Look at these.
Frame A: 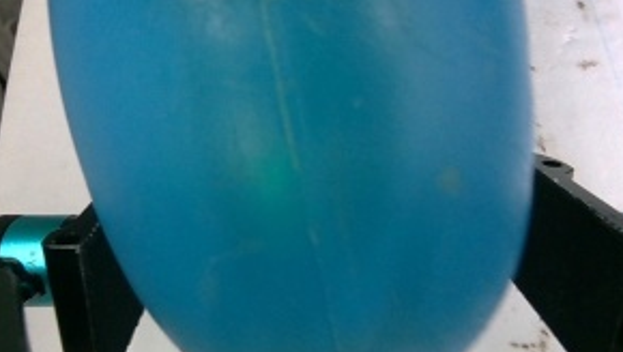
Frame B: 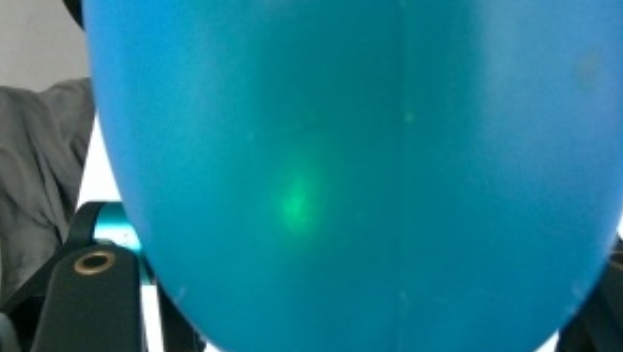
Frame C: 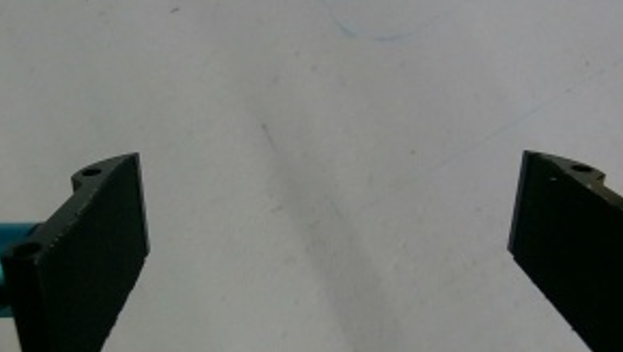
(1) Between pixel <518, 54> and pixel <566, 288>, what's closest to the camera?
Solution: pixel <566, 288>
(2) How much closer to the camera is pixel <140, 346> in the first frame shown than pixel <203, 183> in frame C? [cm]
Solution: 5cm
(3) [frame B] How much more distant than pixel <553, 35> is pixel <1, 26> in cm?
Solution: 111cm
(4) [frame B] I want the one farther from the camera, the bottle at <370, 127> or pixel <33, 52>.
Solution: pixel <33, 52>
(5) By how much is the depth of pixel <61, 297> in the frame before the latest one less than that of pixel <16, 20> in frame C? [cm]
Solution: 18cm
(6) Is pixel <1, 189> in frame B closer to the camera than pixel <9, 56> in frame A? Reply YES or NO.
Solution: NO
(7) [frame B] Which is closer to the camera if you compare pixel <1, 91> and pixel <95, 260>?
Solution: pixel <95, 260>
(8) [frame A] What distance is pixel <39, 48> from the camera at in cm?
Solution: 24cm
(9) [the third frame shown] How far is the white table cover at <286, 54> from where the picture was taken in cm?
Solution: 25cm
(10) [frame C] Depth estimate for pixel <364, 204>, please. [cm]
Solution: 25cm
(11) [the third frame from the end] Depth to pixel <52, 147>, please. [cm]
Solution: 22cm
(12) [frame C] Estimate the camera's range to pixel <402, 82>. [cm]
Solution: 26cm
